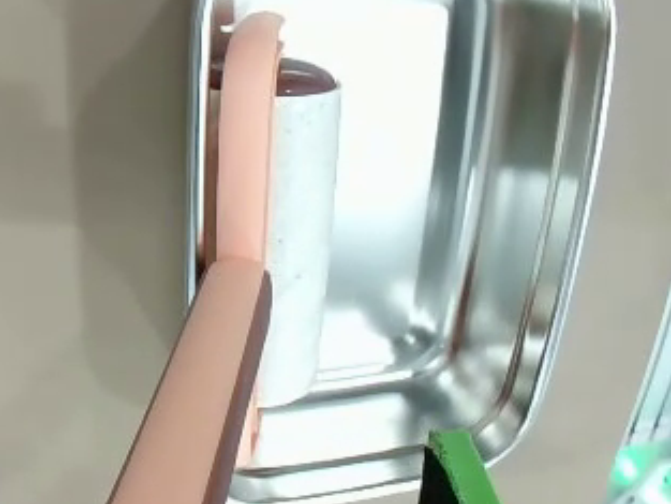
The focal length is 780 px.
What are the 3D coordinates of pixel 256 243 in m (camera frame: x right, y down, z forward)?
(-0.020, -0.002, 0.196)

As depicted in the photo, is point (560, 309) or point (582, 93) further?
point (560, 309)

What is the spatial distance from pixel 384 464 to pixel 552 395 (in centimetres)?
12.2

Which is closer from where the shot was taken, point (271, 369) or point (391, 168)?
point (271, 369)

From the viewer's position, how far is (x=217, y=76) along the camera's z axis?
0.194 m

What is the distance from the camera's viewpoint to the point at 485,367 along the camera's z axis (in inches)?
11.46

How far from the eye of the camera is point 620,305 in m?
0.348

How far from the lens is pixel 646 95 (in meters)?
0.304

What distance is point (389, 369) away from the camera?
1.002 feet

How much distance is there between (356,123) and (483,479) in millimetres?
161

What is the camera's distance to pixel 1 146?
0.723 feet

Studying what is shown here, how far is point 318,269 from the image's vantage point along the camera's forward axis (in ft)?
0.755

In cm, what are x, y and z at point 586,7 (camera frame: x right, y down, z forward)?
(7.7, -7.1, 21.8)

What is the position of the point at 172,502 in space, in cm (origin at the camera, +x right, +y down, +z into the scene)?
(-2.5, 4.0, 11.6)

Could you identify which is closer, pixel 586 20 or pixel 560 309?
pixel 586 20

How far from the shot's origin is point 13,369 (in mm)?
252

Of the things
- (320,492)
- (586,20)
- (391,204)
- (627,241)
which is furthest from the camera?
(627,241)

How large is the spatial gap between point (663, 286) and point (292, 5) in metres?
0.229

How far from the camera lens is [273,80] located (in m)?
0.187

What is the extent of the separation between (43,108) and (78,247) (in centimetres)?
4.8

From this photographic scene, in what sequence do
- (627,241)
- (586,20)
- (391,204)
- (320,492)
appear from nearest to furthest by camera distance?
(586,20)
(320,492)
(391,204)
(627,241)

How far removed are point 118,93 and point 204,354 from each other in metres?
0.109

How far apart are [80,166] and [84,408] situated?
92 millimetres
